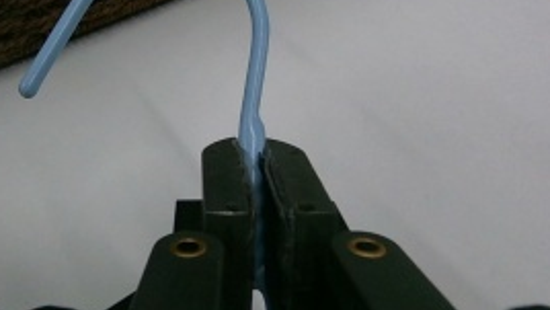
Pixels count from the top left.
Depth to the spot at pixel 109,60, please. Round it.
roughly 21cm
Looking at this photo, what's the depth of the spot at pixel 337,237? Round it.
roughly 8cm
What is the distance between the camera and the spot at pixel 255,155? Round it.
roughly 10cm
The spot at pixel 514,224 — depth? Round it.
roughly 17cm
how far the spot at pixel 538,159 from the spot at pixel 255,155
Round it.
roughly 13cm
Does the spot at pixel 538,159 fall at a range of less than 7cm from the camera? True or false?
false
